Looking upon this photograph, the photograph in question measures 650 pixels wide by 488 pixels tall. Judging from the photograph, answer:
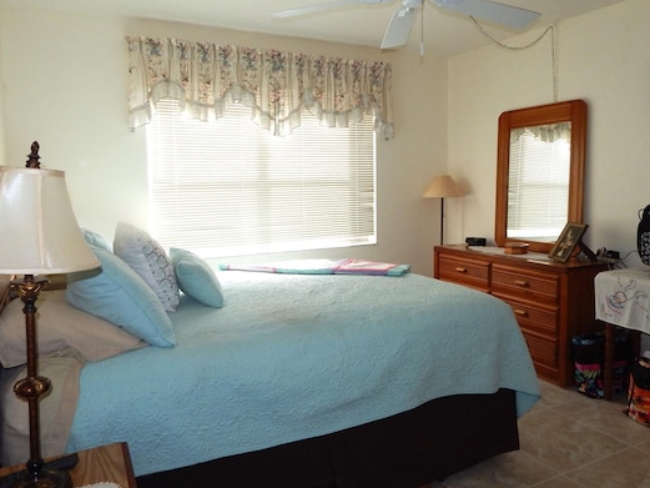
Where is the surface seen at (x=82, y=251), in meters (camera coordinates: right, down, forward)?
(-0.57, 0.02, 1.21)

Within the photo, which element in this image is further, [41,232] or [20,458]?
[20,458]

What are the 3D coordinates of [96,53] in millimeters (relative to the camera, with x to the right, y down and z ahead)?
(-1555, -1304, 3426)

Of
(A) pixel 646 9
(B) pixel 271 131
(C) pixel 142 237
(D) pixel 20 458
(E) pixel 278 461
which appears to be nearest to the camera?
(D) pixel 20 458

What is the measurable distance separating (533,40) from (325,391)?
329 cm

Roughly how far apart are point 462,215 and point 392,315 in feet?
8.95

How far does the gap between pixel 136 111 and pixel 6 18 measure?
917mm

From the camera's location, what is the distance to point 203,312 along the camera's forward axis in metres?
2.26

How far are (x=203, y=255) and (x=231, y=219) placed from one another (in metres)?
0.35

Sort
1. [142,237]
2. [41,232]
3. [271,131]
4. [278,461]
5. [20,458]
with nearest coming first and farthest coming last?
[41,232], [20,458], [278,461], [142,237], [271,131]

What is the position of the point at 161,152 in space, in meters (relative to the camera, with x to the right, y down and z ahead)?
(-1.19, -0.67, 3.67)

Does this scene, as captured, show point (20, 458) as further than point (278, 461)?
No

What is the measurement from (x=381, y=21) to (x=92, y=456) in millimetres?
3216

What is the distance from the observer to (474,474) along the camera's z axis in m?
2.36

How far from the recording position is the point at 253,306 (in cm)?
236

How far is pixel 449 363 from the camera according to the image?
2.19m

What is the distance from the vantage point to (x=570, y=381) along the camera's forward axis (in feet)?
10.8

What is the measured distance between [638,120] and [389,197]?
202 cm

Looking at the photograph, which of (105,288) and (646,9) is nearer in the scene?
(105,288)

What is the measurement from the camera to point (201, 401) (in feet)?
5.64

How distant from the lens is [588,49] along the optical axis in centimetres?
341

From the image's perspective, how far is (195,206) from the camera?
380cm

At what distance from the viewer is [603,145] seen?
3389 mm
